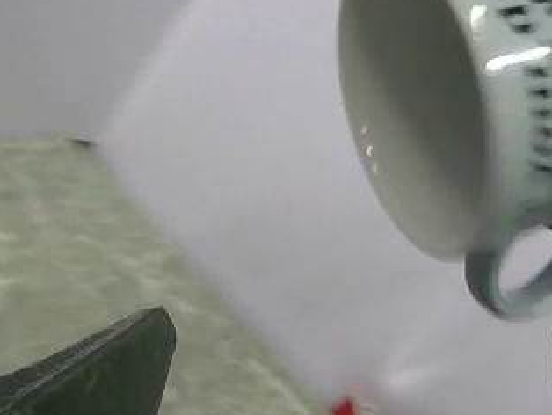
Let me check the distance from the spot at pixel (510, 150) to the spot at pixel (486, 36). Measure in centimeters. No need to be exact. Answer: 2 cm
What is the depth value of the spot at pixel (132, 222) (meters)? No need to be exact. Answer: 0.92 m
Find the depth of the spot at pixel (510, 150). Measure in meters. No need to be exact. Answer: 0.11 m
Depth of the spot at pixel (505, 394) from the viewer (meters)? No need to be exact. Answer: 0.80 m
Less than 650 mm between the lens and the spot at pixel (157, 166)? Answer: no
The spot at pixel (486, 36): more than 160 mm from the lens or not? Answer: no
